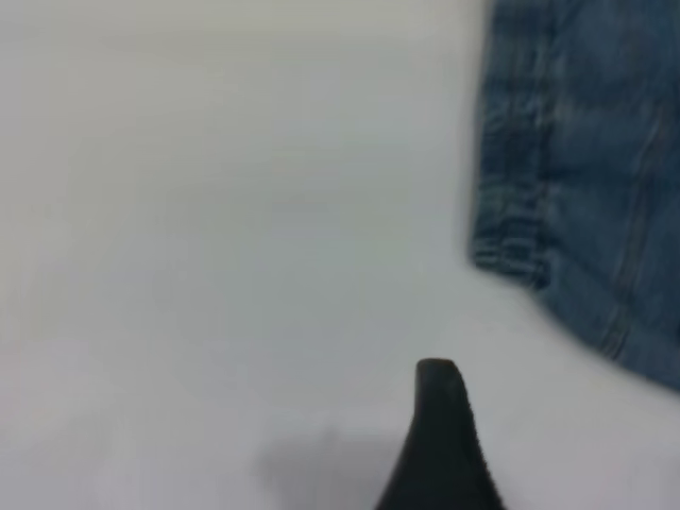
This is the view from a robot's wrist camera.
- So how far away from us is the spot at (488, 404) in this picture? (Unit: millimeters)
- roughly 394 mm
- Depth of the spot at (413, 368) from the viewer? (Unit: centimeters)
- roughly 40.1 cm
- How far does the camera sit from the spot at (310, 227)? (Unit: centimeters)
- roughly 42.8 cm
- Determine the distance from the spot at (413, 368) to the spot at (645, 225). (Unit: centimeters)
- roughly 16.7 cm
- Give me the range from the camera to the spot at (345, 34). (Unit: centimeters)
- roughly 47.0 cm
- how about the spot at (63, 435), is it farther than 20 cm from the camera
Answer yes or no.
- yes
